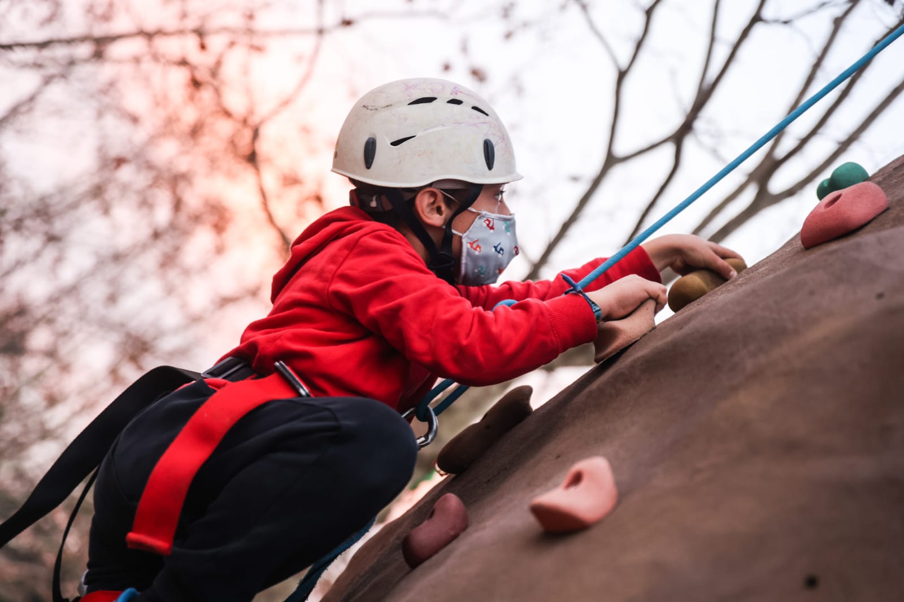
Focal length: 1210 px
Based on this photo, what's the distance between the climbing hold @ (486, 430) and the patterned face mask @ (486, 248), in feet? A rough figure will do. 1
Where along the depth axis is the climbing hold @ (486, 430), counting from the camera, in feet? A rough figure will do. 6
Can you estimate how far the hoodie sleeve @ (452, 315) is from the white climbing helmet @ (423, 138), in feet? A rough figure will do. 1
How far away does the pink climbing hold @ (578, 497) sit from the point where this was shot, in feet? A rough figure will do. 4
